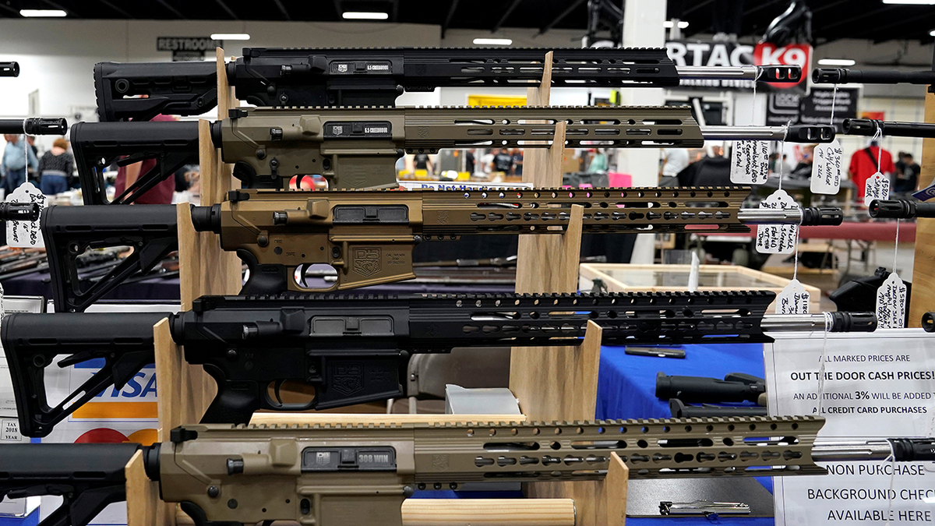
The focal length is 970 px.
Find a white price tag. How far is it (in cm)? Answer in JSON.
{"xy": [777, 231], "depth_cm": 132.1}
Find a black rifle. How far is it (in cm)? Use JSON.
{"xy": [369, 75], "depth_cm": 124.0}
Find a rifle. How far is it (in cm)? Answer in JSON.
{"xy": [372, 227], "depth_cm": 117.5}
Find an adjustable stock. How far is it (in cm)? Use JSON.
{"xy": [102, 235], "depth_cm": 111.3}
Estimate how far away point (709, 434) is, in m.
0.990
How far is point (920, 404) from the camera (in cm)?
108.0
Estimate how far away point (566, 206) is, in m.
1.146
